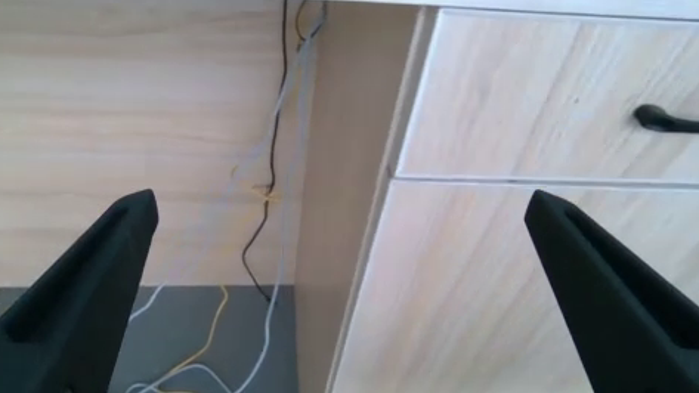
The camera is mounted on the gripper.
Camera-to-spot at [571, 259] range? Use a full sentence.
The estimated depth of the spot at [571, 259] from the camera is 118 mm.
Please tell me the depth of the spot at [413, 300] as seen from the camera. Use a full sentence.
In camera coordinates, the spot at [413, 300] has a depth of 505 mm.
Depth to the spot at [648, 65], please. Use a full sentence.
The spot at [648, 65] is at a depth of 319 mm.
